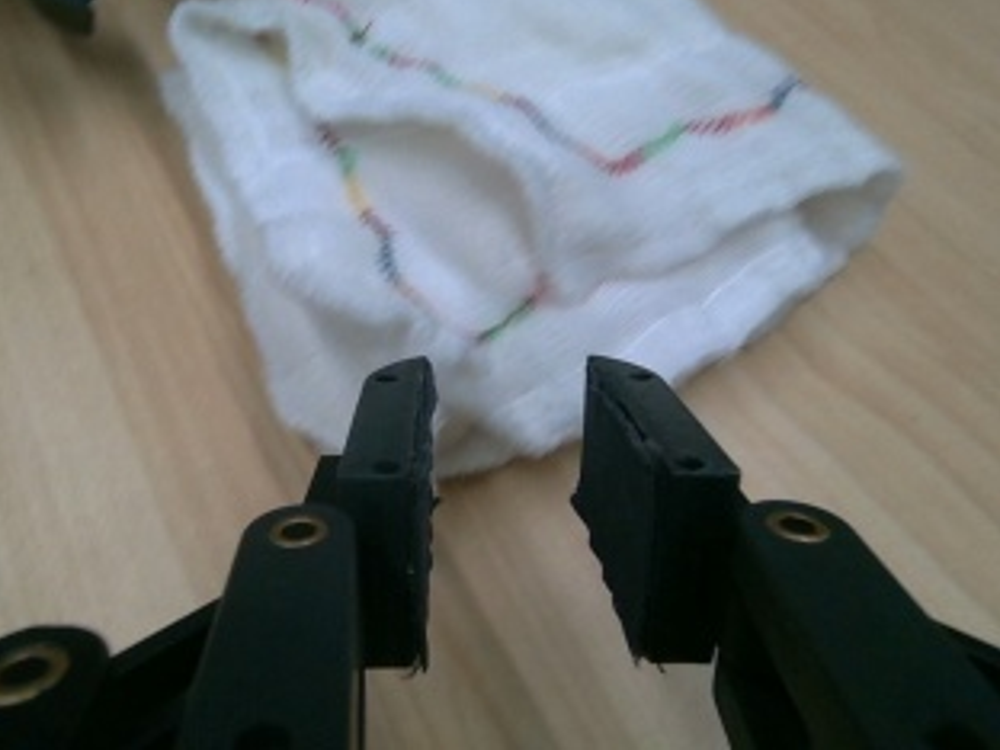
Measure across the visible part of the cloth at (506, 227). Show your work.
Physical span ≈ 16.5 cm
Endpoints: (216, 227), (873, 227)
Apparent span = 873 - 216 = 657 px
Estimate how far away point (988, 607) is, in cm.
14.1
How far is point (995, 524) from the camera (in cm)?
15.0
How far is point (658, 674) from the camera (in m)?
0.130
